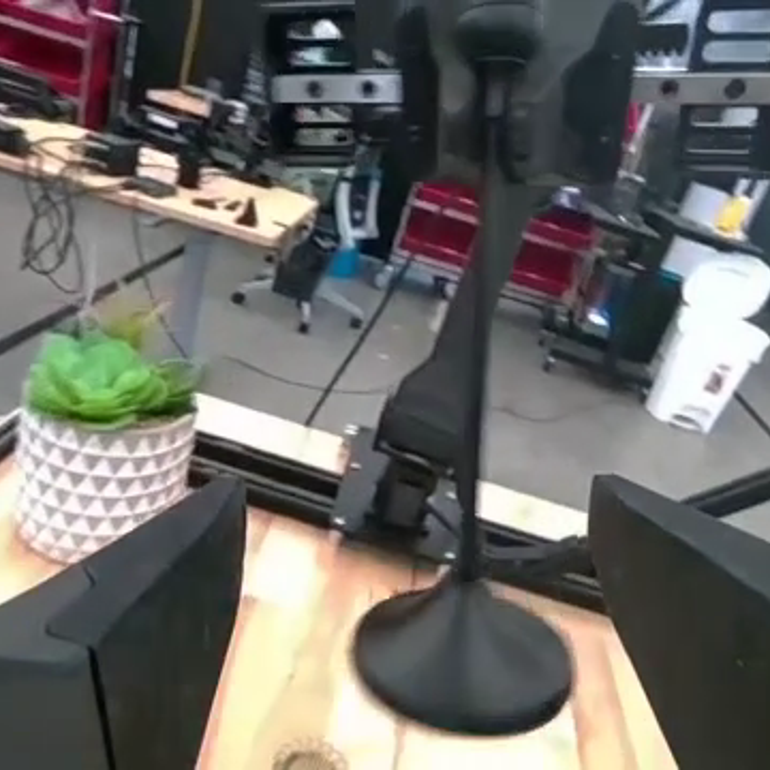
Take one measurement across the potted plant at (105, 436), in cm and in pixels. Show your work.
Real size ≈ 12.6 cm
Endpoints: (18, 436), (193, 436)
Apparent size = 193 - 18 = 175 px
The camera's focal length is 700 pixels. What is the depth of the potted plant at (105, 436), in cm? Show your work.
Distance = focal length · real size / apparent size = 700 · 12.6 / 175 = 50.4 cm
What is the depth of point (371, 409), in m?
2.933
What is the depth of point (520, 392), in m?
3.548
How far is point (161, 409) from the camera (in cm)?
52.7
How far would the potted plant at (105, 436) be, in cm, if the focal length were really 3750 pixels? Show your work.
Distance = focal length · real size / apparent size = 3750 · 12.6 / 175 = 270.0 cm
